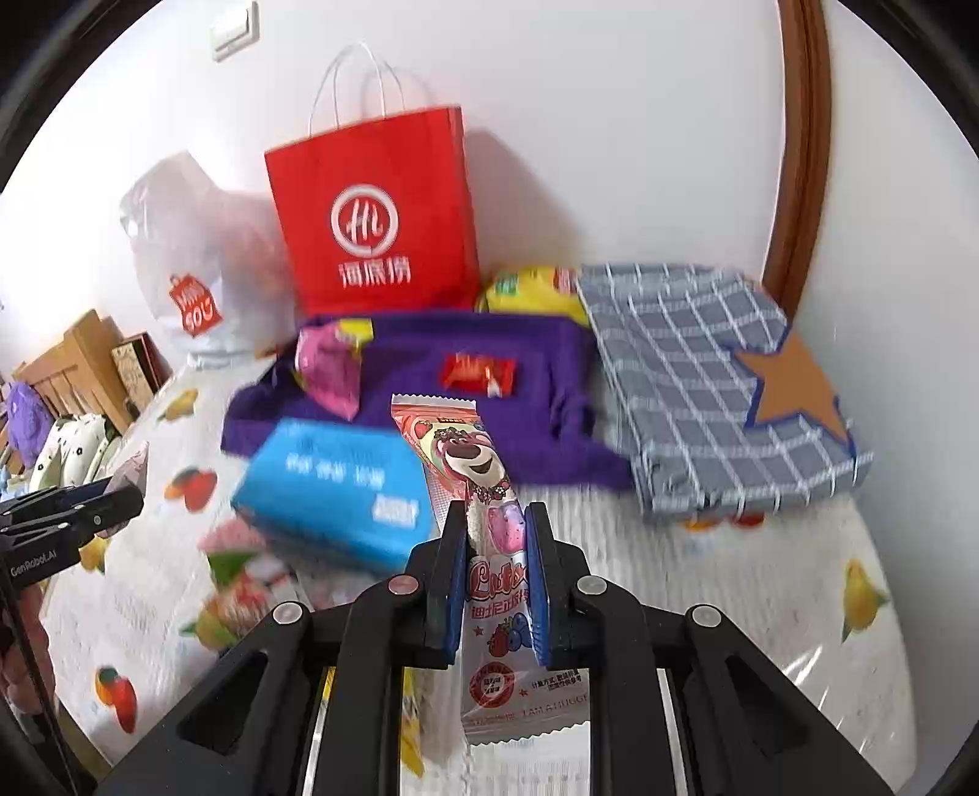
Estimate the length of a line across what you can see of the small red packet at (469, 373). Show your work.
Actual span: about 6.9 cm
Endpoints: (442, 369), (513, 380)
Apparent span = sqrt((513 - 442)^2 + (380 - 369)^2) = 72 px
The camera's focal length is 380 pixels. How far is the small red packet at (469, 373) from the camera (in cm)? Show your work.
Depth = focal length * actual span / apparent span = 380 * 6.9 / 72 = 36.4 cm
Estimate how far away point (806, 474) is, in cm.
23.4
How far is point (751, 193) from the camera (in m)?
0.38
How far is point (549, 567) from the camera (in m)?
0.08
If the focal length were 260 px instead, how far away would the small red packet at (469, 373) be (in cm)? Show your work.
Depth = focal length * actual span / apparent span = 260 * 6.9 / 72 = 24.9 cm
